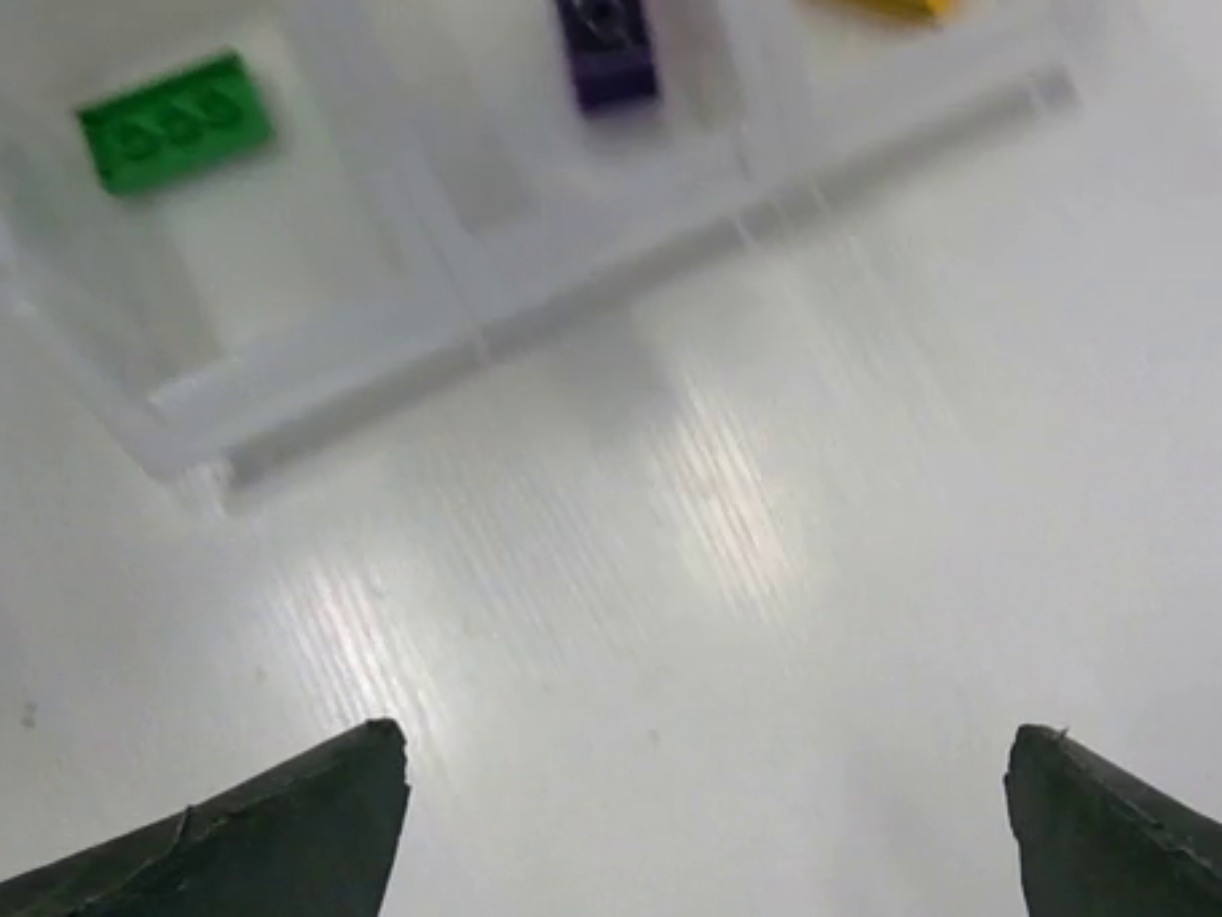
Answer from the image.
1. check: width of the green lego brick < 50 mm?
yes
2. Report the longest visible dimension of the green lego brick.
Somewhere around 64 mm.
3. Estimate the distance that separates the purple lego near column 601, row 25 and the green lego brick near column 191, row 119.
My estimate is 155 mm.
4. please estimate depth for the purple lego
Close to 355 mm.
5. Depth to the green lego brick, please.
That's 377 mm.
